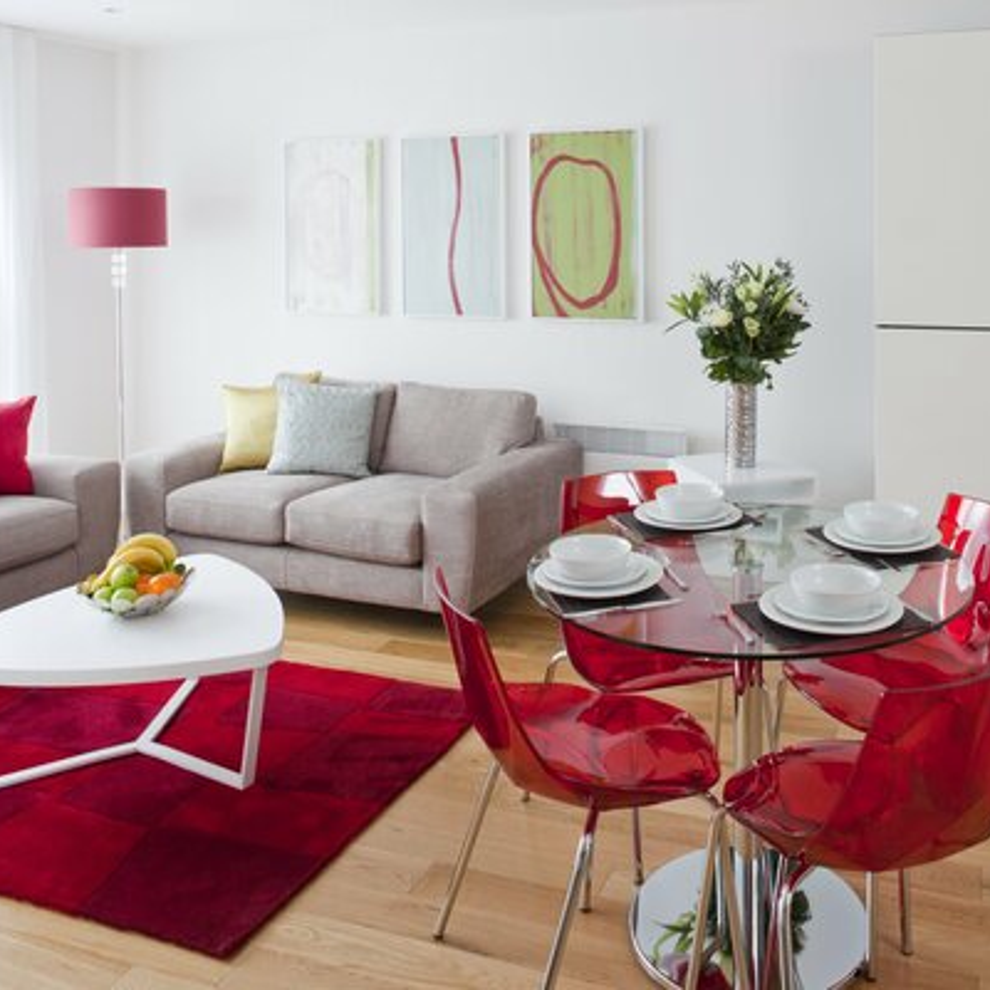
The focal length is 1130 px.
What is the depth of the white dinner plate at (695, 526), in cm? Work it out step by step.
Edges: (633, 515), (743, 519)
Physical size ≈ 26.6 cm
Size in the image = √((743 - 633)² + (519 - 515)²) = 110 px
Depth = focal length · physical size / size in the image = 1130 · 26.6 / 110 = 273.3 cm
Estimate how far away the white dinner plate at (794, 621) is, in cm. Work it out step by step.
Edges: (758, 608), (902, 618)
Physical size ≈ 25.5 cm
Size in the image = √((902 - 758)² + (618 - 608)²) = 144 px
Depth = focal length · physical size / size in the image = 1130 · 25.5 / 144 = 200.1 cm
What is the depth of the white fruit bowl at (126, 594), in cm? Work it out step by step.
Edges: (77, 589), (183, 589)
Physical size ≈ 29.5 cm
Size in the image = 183 - 77 = 106 px
Depth = focal length · physical size / size in the image = 1130 · 29.5 / 106 = 314.5 cm
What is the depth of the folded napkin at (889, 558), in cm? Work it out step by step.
Edges: (806, 535), (956, 554)
Physical size ≈ 33.1 cm
Size in the image = √((956 - 806)² + (554 - 535)²) = 151 px
Depth = focal length · physical size / size in the image = 1130 · 33.1 / 151 = 247.7 cm
